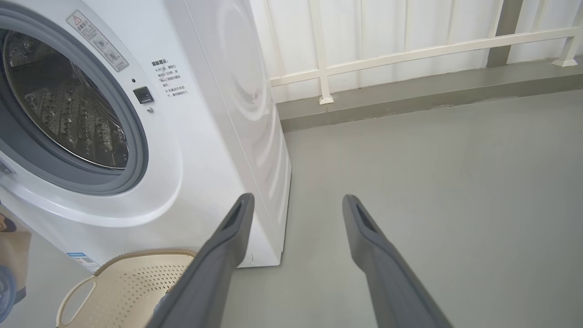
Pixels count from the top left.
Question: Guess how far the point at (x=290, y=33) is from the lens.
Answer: about 105 cm

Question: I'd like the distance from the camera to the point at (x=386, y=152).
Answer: about 85 cm

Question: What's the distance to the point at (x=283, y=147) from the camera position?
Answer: about 77 cm

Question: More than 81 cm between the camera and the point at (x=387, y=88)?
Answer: yes

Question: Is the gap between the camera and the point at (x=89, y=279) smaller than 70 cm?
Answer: yes

